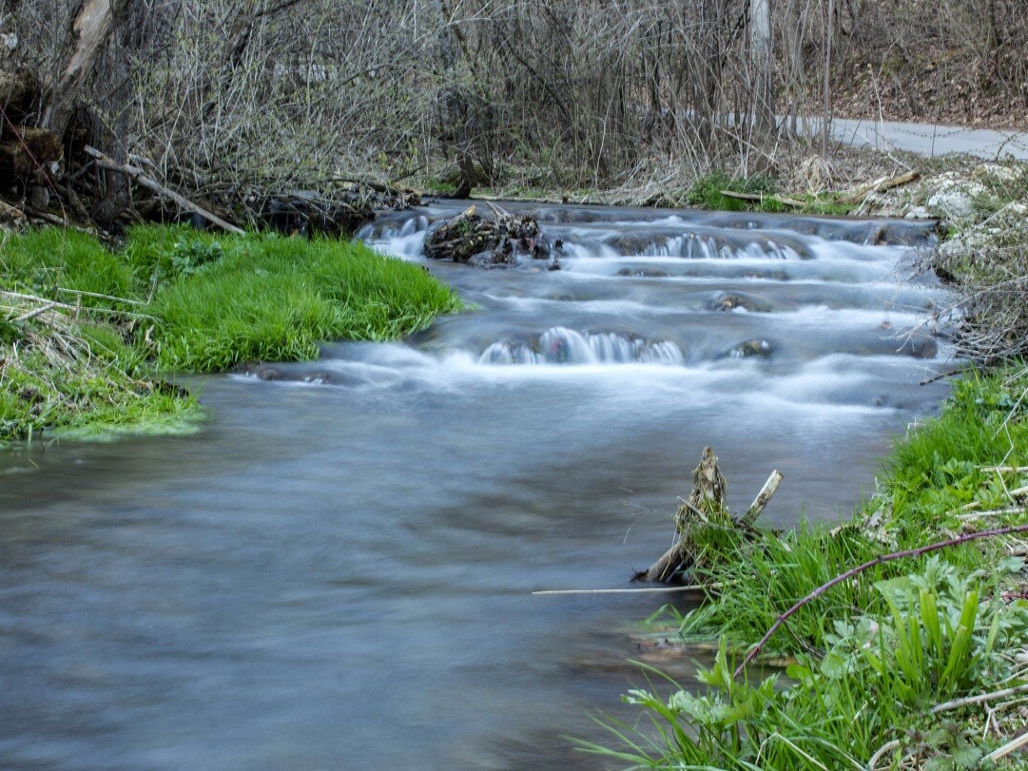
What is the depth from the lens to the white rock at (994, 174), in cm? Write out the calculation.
Edge pixels: (972, 172), (1023, 174)
Physical size parallel to the image plane ~ 34.9 cm
Size in the image = sqrt((1023 - 972)**2 + (174 - 172)**2) = 51 px
Focal length ~ 1130 px
Depth = focal length * physical size / size in the image = 1130 * 34.9 / 51 = 773.3 cm
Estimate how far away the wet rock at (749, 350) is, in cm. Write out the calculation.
Edge pixels: (730, 350), (773, 352)
Physical size parallel to the image plane ~ 35.5 cm
Size in the image = sqrt((773 - 730)**2 + (352 - 350)**2) = 43 px
Depth = focal length * physical size / size in the image = 1130 * 35.5 / 43 = 932.9 cm
